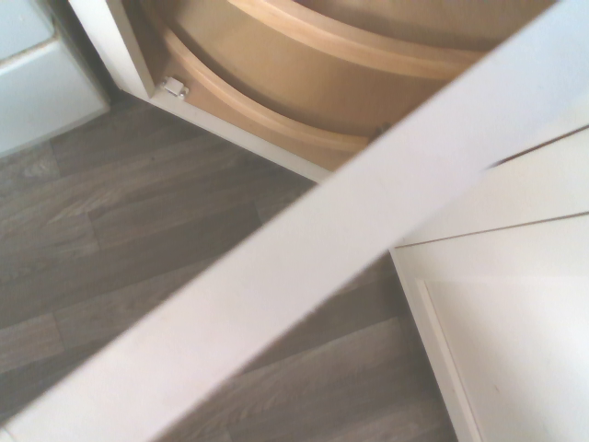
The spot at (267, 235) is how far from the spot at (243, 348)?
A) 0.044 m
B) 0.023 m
B) 0.023 m

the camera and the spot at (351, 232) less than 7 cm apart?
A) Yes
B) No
B) No

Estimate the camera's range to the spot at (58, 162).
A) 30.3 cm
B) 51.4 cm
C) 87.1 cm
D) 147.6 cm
C) 87.1 cm

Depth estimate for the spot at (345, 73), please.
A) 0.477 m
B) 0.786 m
B) 0.786 m

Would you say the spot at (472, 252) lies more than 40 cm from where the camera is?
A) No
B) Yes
B) Yes

